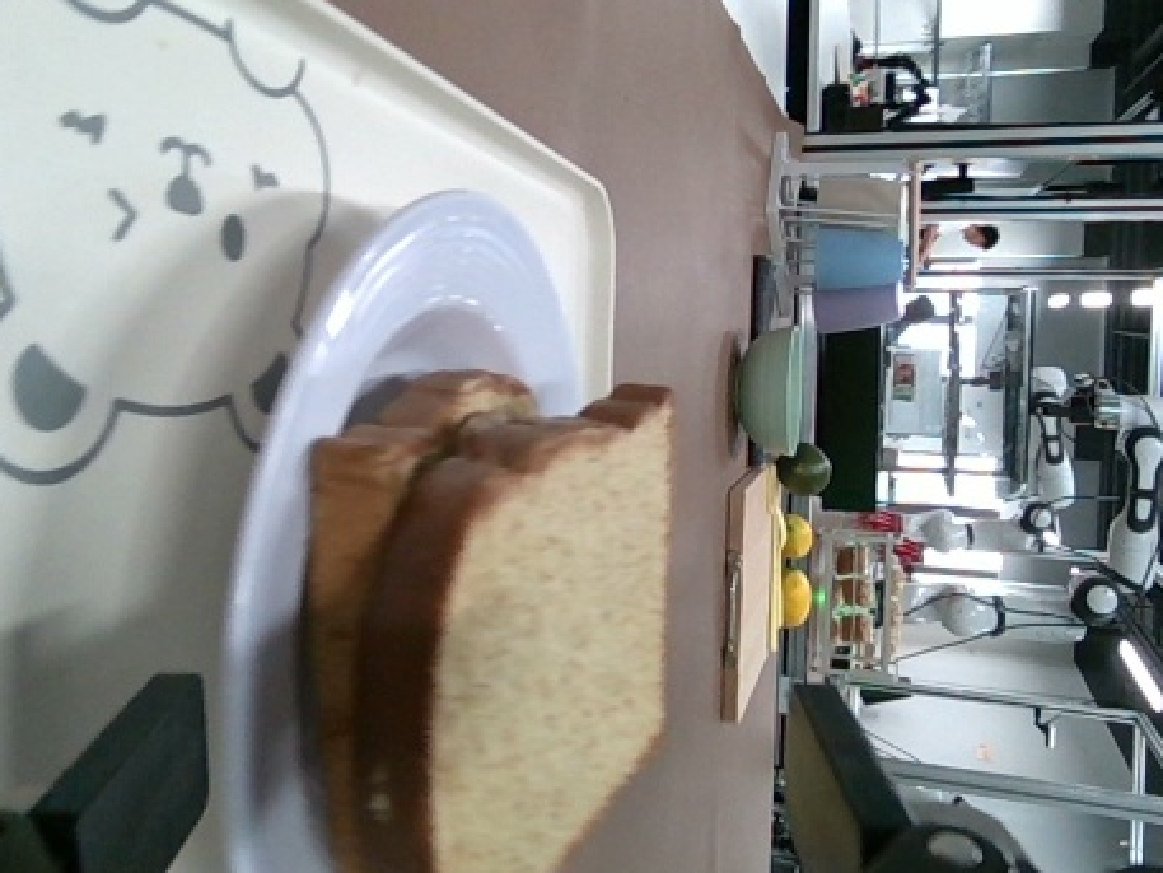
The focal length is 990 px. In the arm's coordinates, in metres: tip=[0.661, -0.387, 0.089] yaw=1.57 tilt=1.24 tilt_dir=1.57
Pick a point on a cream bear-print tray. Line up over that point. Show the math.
Cream bear-print tray: pixel (151, 146)
Spot straight below the gripper: (254, 698)
Error right in the picture: about 0.022 m (measured in the arm's xy plane; from this camera angle, the point appears left of the landing spot)
Error up in the picture: about 0.105 m
Picture right, in the arm's axes = (cos(yaw), sin(yaw)) = (cos(1.57), sin(1.57)) = (0.001, 1.000)
Picture up, in the arm's axes = (-sin(yaw), cos(yaw)) = (-1.000, 0.001)
Move = error right * picture right + error up * picture up = 0.022 * (0.001, 1.000) + 0.105 * (-1.000, 0.001) = (-0.105, 0.022) m
Goal = tip + move = (0.661, -0.387) + (-0.105, 0.022) = (0.556, -0.365) m
Length of the move = sqrt((-0.105)^2 + 0.022^2) = 0.107 m
Already lined up (within 0.02 m)? 0.107 >= 0.02, so no
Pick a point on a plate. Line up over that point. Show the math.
Plate: pixel (449, 288)
Spot straight below the gripper: (254, 698)
Error right in the picture: about 0.110 m
Error up in the picture: about 0.073 m
Picture right, in the arm's axes = (cos(yaw), sin(yaw)) = (cos(1.57), sin(1.57)) = (0.001, 1.000)
Picture up, in the arm's axes = (-sin(yaw), cos(yaw)) = (-1.000, 0.001)
Move = error right * picture right + error up * picture up = 0.110 * (0.001, 1.000) + 0.073 * (-1.000, 0.001) = (-0.073, 0.110) m
Goal = tip + move = (0.661, -0.387) + (-0.073, 0.110) = (0.588, -0.277) m
Length of the move = sqrt((-0.073)^2 + 0.110^2) = 0.132 m
Already lined up (within 0.02 m)? 0.132 >= 0.02, so no
